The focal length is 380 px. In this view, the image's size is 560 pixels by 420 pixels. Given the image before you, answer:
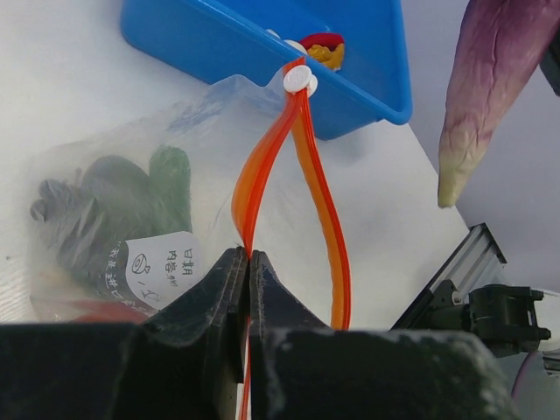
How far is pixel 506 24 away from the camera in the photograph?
15.5cm

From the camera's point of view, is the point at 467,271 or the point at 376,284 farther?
the point at 467,271

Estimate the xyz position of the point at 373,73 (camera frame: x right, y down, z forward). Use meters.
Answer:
(0.140, -0.206, 0.583)

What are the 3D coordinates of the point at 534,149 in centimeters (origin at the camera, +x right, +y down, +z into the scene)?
(42.9, -10.3, 65.9)

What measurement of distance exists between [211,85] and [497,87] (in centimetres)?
37.8

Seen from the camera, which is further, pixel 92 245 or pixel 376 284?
pixel 376 284

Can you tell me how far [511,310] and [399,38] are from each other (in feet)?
1.324

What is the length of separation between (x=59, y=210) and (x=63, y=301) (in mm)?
82

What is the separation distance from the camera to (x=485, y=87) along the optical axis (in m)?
0.165

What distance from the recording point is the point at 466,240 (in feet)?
2.395

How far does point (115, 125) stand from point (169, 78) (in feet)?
0.329

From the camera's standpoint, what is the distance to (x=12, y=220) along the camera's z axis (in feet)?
1.009

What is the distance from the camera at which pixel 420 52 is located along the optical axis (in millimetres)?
707

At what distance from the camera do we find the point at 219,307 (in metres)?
0.088

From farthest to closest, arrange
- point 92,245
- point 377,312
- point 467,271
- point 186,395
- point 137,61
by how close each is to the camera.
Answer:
point 467,271, point 377,312, point 137,61, point 92,245, point 186,395

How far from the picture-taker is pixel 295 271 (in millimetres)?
468

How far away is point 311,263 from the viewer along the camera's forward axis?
0.489 meters

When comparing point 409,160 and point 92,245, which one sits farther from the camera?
point 409,160

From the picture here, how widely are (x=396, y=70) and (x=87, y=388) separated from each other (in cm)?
58.8

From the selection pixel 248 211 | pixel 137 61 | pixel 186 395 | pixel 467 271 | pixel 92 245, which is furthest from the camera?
pixel 467 271

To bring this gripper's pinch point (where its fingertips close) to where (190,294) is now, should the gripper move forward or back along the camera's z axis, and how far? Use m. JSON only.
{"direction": "back", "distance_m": 0.053}

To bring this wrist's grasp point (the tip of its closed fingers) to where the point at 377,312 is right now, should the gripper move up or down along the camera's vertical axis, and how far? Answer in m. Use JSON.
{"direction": "down", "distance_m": 0.124}

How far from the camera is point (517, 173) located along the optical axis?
0.690 m

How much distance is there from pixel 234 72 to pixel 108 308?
0.297 metres

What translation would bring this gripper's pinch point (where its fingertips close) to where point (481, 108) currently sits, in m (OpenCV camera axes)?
(0.098, -0.062, 0.018)

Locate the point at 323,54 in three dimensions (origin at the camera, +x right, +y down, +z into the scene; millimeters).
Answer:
(67, -245, 605)

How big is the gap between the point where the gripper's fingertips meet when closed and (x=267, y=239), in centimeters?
31.1
